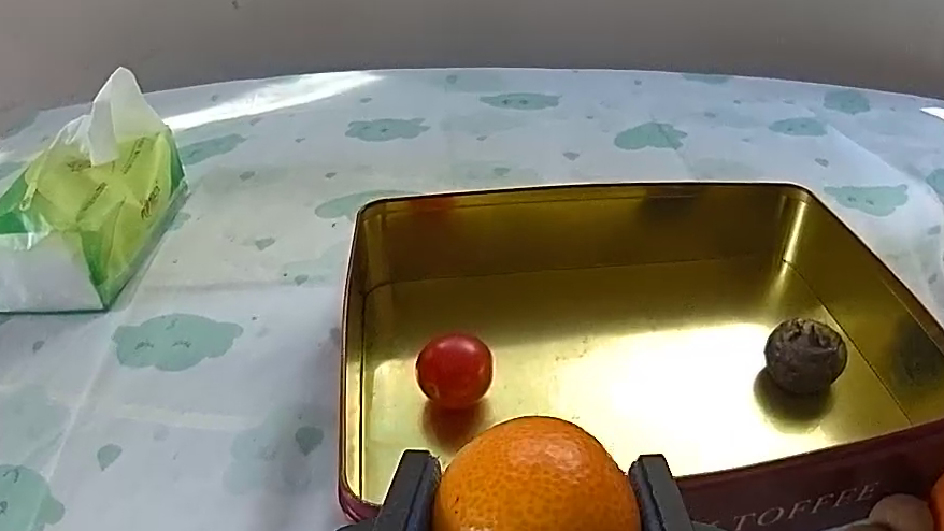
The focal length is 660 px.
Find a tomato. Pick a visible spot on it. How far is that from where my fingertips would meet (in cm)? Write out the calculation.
Where the fingertips would meet: pixel (529, 470), depth ≈ 13.1 cm
Tomato: pixel (454, 369), depth ≈ 25.3 cm
Forward = object depth − fingertip depth = 25.3 − 13.1 = 12.2 cm
Right of the fingertips ≈ -2.9 cm
Down from the fingertips ≈ -0.7 cm
Total distance = √(forward² + right² + down²) = √(12.2² + (-2.9)² + (-0.7)²) = 12.6 cm
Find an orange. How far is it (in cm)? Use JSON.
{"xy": [537, 530], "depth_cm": 9.5}
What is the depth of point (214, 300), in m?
0.319
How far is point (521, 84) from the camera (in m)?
0.589
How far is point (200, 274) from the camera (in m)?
0.337
